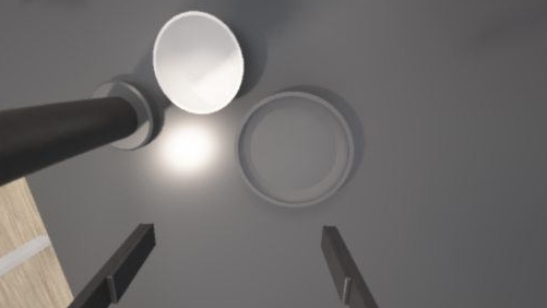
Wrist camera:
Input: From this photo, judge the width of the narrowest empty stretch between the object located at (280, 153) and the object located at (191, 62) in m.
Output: approximately 0.024 metres
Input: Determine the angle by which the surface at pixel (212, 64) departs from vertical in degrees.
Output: approximately 90 deg
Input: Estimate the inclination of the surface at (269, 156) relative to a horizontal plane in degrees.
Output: approximately 0 deg
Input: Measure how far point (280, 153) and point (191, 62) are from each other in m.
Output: approximately 0.152 metres
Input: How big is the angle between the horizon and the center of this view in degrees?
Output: approximately 72 deg
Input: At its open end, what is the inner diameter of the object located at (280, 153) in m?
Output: approximately 0.134 metres
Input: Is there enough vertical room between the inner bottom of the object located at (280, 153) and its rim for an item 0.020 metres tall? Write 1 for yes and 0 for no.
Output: 0
